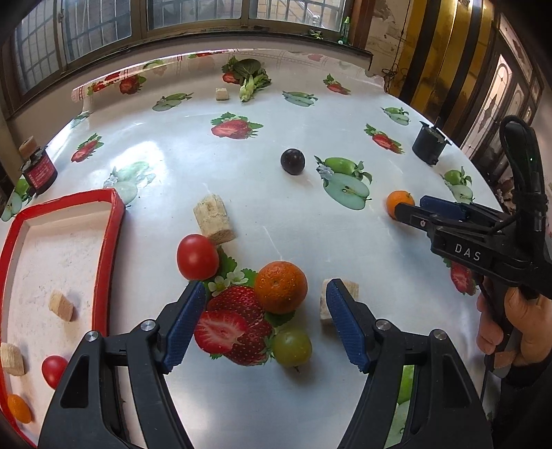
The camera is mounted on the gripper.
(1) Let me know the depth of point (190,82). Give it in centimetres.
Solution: Point (190,82) sits about 39.7 centimetres away.
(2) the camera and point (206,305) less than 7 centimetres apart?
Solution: no
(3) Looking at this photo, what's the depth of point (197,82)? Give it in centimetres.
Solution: Roughly 39.9 centimetres.
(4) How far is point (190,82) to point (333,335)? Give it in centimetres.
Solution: Around 54.4 centimetres.
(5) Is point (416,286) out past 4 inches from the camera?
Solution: yes
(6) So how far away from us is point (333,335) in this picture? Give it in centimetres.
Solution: That's 13.8 centimetres.
